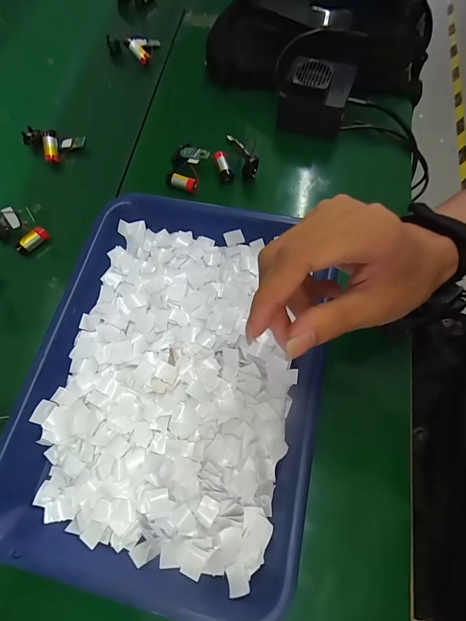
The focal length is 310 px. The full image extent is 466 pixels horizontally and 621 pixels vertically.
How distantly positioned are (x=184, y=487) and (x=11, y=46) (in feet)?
2.07

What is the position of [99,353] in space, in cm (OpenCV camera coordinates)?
(-12.7, 4.1, 30.0)

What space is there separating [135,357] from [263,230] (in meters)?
0.18

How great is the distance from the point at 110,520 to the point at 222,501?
9.1cm

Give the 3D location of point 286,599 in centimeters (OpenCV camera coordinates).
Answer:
(3.5, 19.1, 20.7)

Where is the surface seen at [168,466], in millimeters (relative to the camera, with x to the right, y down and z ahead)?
(-53, 129, 259)

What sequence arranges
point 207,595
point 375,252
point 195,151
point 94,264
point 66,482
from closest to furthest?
point 375,252
point 207,595
point 66,482
point 94,264
point 195,151

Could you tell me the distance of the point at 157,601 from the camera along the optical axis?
0.720 feet

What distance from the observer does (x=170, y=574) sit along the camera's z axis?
23.3cm

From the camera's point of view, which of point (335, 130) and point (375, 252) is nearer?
point (375, 252)

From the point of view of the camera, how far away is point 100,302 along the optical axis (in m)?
0.32

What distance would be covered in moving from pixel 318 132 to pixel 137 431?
15.57 inches

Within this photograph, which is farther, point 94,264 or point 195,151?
point 195,151

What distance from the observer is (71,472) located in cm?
27.0

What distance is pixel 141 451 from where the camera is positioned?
0.27 meters

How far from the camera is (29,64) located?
465 mm

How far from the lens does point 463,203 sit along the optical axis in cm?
27.5

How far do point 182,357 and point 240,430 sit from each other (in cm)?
8.3

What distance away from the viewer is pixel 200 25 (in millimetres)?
492

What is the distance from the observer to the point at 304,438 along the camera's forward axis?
265mm

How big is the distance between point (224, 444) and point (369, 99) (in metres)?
0.43

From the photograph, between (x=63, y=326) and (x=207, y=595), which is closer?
(x=207, y=595)

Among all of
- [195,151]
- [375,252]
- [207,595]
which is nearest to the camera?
[375,252]
